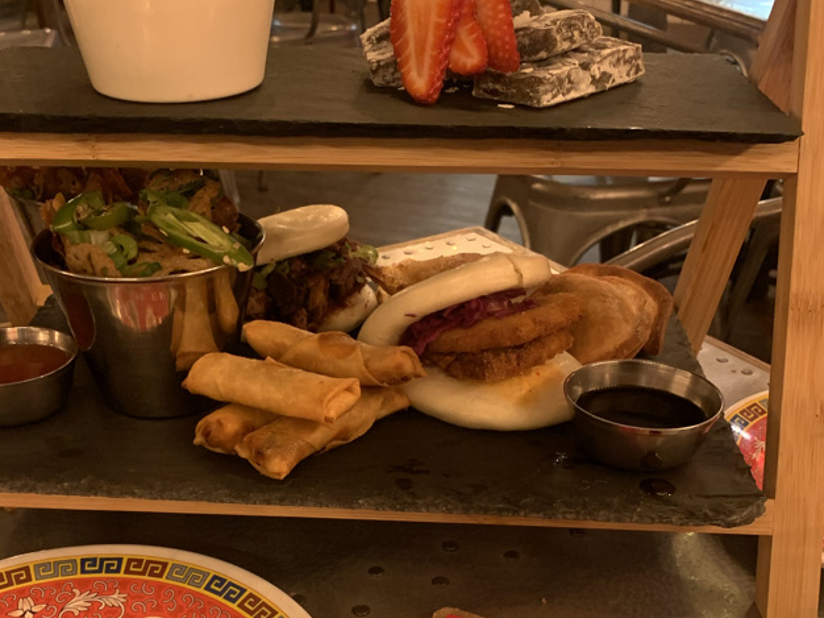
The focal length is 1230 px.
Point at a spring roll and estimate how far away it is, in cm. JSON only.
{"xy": [334, 353], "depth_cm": 53.6}
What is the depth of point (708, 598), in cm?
51.7
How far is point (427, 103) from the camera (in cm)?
48.3
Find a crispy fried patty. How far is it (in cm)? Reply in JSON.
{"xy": [511, 327], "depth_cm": 53.8}
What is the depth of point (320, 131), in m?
0.46
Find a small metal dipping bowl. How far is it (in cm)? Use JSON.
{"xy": [640, 436], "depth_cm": 49.7}
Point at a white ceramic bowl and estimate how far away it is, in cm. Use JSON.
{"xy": [175, 24], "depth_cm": 45.8}
